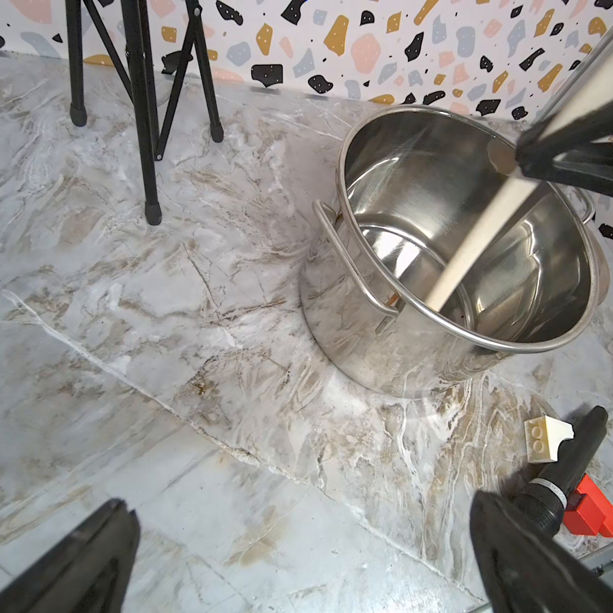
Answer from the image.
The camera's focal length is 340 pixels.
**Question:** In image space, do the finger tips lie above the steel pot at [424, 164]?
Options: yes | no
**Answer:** no

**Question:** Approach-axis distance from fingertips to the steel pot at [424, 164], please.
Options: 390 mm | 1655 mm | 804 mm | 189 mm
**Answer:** 390 mm

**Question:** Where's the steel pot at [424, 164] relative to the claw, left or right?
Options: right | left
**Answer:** right

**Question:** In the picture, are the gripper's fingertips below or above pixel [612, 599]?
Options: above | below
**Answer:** above

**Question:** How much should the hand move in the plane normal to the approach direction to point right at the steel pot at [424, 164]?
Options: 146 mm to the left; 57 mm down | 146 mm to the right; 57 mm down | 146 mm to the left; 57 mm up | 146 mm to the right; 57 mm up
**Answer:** 146 mm to the right; 57 mm up

